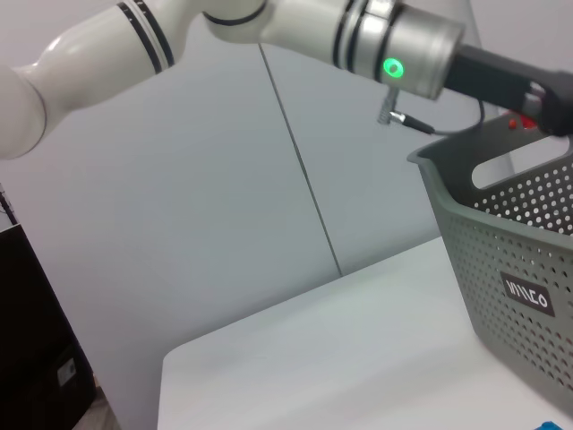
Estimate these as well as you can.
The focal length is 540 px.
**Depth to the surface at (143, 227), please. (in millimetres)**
742 mm

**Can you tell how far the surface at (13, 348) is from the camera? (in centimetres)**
79 cm

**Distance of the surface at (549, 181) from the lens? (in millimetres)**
539 mm

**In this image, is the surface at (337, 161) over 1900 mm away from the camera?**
no

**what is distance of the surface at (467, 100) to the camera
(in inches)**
31 in

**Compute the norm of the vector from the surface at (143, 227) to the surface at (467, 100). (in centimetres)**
50 cm

